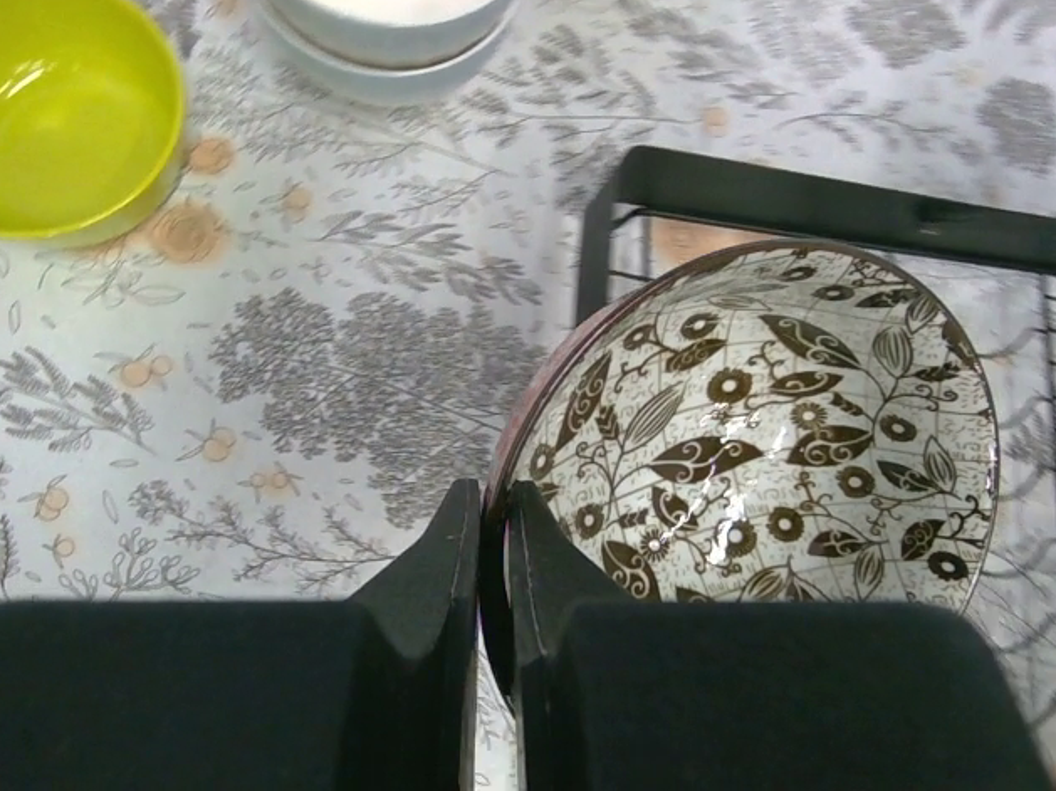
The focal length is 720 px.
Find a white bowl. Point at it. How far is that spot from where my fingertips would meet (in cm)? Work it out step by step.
Where the fingertips would meet: at (501, 487), depth: about 14.9 cm
White bowl: at (386, 42), depth: about 27.0 cm
Ahead = object depth - fingertip depth = 27.0 - 14.9 = 12.1 cm
Right of the fingertips: about -4.5 cm
Down from the fingertips: about -15.1 cm
Total distance = sqrt(ahead^2 + right^2 + down^2) = sqrt(12.1^2 + (-4.5)^2 + (-15.1)^2) = 19.9 cm
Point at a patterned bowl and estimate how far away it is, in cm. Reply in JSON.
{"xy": [752, 434], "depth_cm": 18.5}
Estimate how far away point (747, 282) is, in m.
0.153
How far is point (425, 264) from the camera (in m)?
0.340
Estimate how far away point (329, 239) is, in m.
0.335
